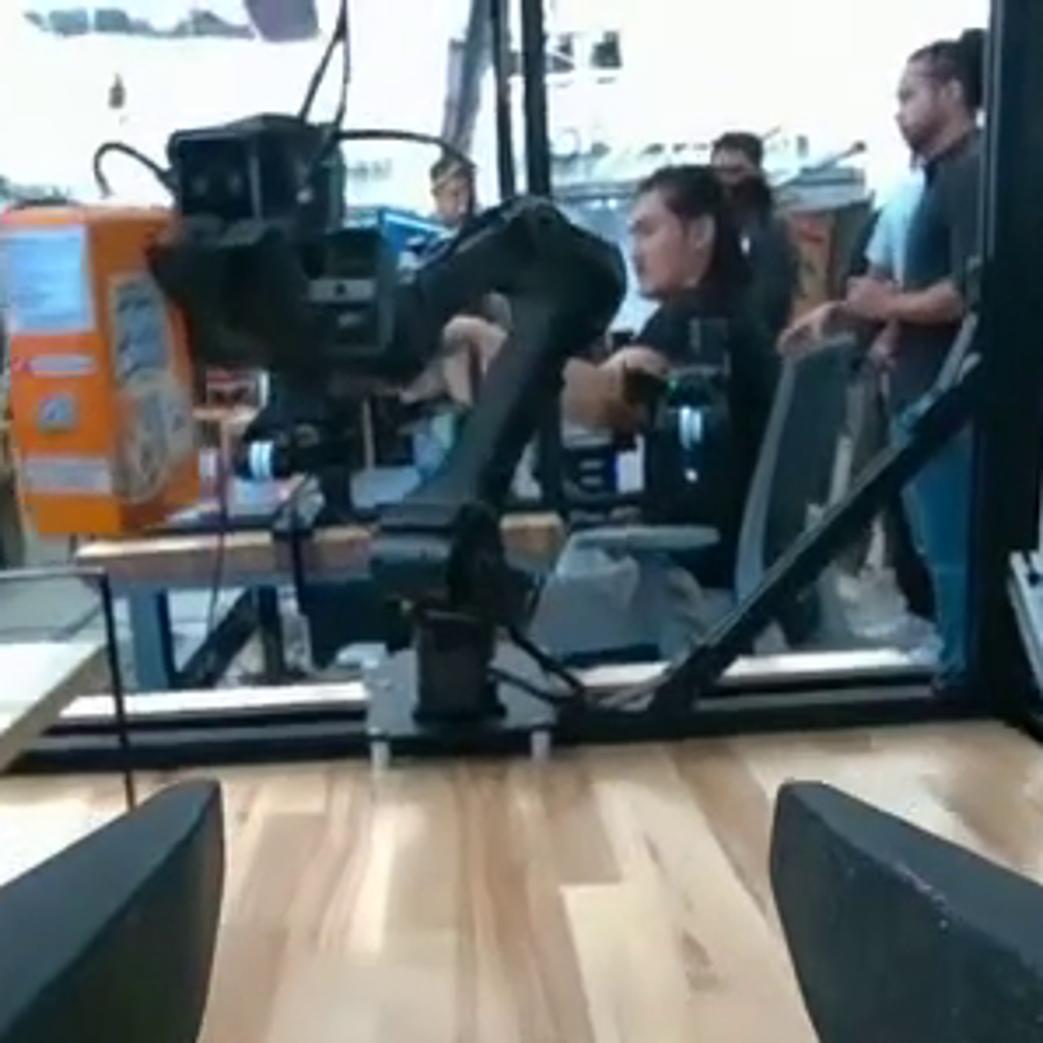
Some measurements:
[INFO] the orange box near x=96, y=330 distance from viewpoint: 42 cm.
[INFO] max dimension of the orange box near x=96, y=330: 12 cm.
